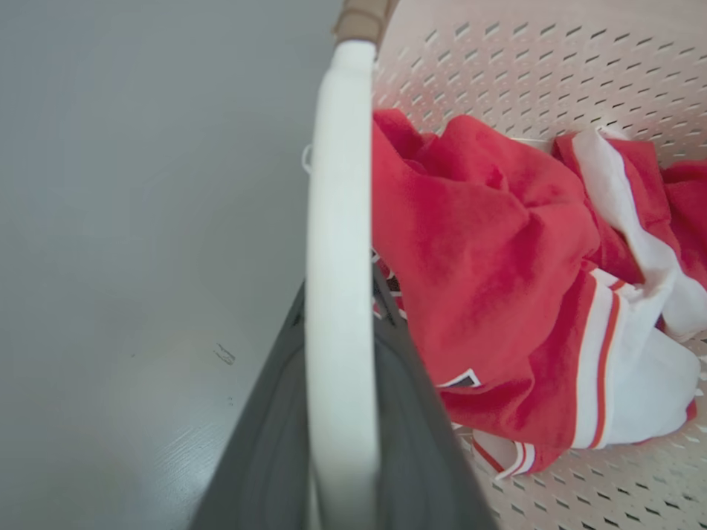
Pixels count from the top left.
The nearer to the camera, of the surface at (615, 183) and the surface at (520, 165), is the surface at (520, 165).
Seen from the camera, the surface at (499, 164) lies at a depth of 0.149 m.
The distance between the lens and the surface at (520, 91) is 0.190 m.
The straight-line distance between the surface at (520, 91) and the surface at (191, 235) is 0.225 m.
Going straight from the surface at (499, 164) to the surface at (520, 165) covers 0.013 m.
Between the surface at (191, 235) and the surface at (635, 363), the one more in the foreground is the surface at (635, 363).
